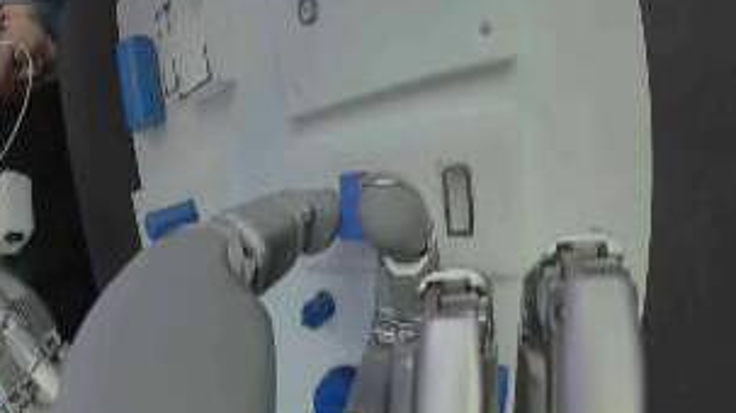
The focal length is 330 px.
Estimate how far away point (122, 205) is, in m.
0.373
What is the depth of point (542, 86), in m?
0.102
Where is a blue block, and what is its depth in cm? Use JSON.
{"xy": [139, 66], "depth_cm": 22.7}
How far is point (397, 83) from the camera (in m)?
0.130
